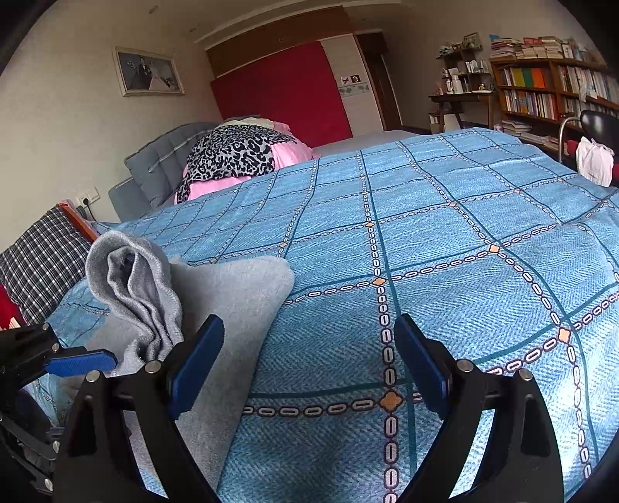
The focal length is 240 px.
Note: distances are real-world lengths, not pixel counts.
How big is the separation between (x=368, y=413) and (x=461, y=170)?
1.496 ft

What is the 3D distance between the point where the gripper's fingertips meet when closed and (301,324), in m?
0.071

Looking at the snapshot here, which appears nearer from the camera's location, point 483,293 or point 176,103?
point 483,293

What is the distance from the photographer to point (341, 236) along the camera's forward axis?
32.5cm

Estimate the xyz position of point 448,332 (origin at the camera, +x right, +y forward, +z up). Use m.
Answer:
(0.095, 0.134, -0.053)

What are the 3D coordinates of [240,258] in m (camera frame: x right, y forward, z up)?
(-0.105, 0.365, -0.008)

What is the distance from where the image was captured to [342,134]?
10.469 ft

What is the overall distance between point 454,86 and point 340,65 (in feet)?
6.012

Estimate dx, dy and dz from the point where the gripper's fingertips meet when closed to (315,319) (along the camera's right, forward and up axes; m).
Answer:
(0.006, 0.067, -0.019)

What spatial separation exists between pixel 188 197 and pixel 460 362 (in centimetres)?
132.4

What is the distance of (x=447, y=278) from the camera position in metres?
0.186

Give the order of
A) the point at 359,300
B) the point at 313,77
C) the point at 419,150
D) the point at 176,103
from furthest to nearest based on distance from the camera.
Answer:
the point at 313,77 → the point at 176,103 → the point at 419,150 → the point at 359,300

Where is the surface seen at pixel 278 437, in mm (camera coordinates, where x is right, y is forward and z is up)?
(-17, 114, -112)

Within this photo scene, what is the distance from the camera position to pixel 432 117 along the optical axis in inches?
113.13

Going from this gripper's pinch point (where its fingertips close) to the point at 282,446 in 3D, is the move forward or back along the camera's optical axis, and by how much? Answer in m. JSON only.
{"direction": "back", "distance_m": 0.022}

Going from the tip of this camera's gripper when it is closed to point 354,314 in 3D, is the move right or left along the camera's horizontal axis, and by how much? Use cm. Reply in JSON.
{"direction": "right", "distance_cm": 3.7}

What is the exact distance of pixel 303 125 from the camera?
318.8 centimetres

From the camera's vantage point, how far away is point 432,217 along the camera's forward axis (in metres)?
0.285

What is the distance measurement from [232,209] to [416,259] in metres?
0.529

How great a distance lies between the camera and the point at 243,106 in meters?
3.117

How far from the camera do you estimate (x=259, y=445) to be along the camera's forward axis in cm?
11.0

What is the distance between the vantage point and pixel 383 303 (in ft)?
0.614

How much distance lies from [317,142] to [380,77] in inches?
122.75

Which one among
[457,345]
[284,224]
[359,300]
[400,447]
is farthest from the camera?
[284,224]

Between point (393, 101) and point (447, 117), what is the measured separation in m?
2.635

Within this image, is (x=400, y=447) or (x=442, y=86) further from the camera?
(x=442, y=86)

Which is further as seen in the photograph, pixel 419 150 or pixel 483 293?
pixel 419 150
